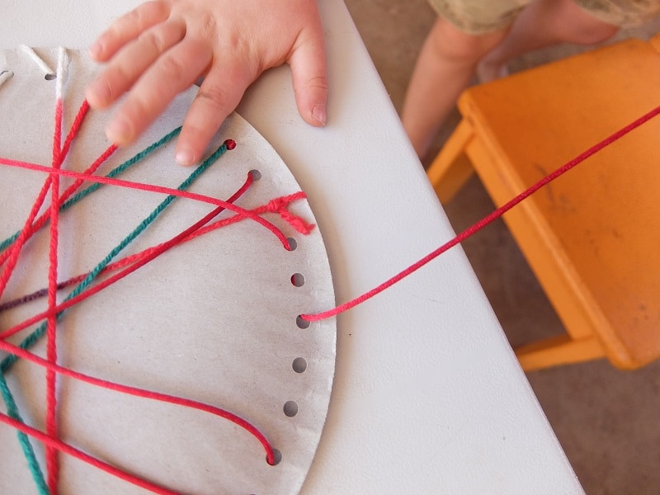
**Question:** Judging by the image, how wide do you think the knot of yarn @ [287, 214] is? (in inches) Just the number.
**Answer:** 0.5

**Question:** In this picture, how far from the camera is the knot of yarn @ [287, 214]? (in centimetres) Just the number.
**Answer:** 28.0

